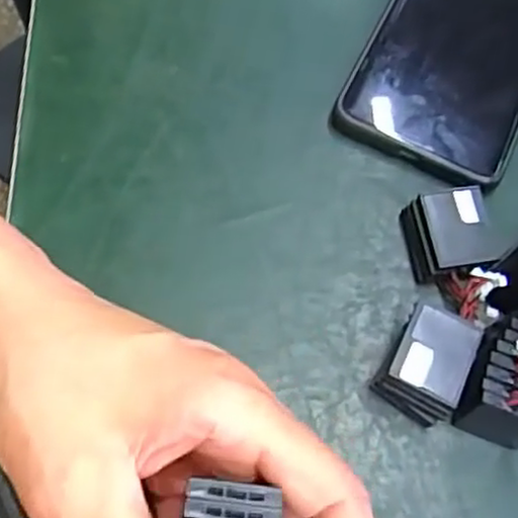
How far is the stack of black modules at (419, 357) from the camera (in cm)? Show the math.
Edges: (458, 316), (401, 413)
Actual span: about 4.0 cm
Apparent span = sqrt((458 - 401)^2 + (413 - 316)^2) = 113 px
Focal length: about 710 px
Distance from the camera = focal length * actual span / apparent span = 710 * 4.0 / 113 = 25.1 cm
